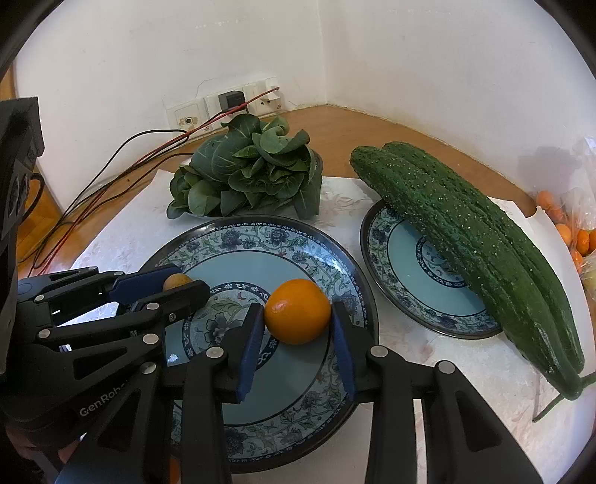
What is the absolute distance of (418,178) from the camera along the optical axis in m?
0.143

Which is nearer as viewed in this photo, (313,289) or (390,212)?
(313,289)

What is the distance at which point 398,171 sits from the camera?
15.5 cm

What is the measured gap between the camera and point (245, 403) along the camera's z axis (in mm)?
100

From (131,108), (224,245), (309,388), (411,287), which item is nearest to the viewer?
(309,388)

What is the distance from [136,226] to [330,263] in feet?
0.761

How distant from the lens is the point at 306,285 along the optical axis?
115 millimetres

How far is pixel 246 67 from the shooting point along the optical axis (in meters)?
0.388

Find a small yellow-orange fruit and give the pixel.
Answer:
[176,281]

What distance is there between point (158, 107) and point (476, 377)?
60.8cm

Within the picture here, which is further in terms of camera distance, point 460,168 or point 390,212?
point 460,168

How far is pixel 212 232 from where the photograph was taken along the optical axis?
17.8 centimetres

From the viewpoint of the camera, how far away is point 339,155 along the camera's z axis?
30.1cm

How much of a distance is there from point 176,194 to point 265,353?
0.180 meters

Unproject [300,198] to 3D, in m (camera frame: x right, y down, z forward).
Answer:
(0.001, -0.045, 0.194)

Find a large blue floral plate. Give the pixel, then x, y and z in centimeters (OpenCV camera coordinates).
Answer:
[242,230], at (-4.5, -1.6, 17.9)

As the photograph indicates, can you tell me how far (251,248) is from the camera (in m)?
0.173

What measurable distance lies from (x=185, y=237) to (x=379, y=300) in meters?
0.155

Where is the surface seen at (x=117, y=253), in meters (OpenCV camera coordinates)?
(-0.203, 0.004, 0.197)
